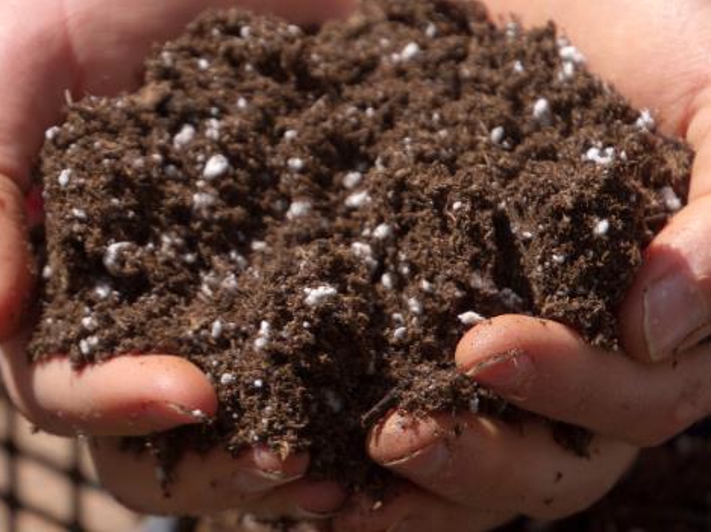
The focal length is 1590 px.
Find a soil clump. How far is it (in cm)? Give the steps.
Location: (343, 212)
Edges: (43, 272), (689, 153)
Size in pixels = √((689 - 43)² + (272 - 153)²) = 657 px
Physical size ≈ 13.5 cm
Depth = focal length · physical size / size in pixels = 1590 · 13.5 / 657 = 32.7 cm
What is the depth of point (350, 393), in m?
0.314
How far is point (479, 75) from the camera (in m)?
0.348
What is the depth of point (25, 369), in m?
0.333
